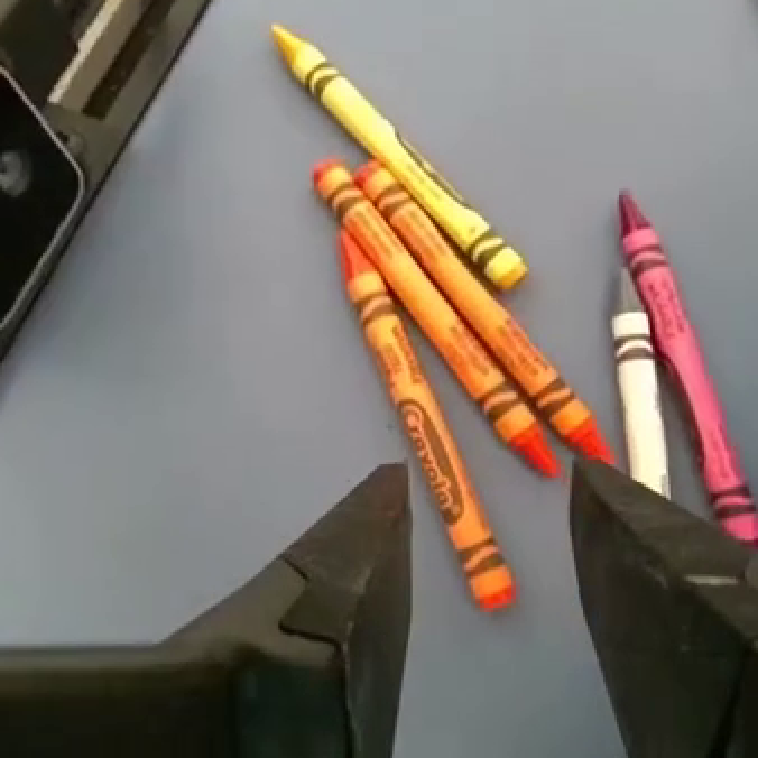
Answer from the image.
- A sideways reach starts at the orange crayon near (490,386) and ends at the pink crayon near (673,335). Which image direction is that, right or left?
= right
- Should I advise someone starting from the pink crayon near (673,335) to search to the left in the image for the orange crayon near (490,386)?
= yes
